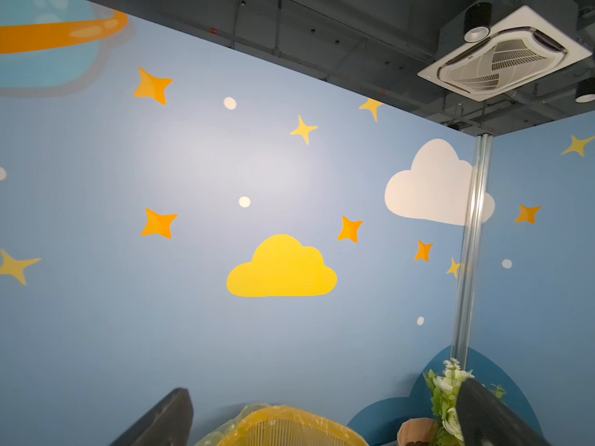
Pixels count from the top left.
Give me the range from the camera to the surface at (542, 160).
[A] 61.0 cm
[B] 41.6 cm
A
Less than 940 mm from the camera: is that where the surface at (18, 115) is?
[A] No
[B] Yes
B
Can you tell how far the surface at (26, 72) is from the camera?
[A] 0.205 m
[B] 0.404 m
B
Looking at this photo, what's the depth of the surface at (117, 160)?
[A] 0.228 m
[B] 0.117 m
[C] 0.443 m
C
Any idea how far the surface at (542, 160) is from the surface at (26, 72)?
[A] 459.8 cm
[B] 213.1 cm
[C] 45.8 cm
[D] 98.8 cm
D
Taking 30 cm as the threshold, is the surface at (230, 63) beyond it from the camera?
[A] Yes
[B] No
A
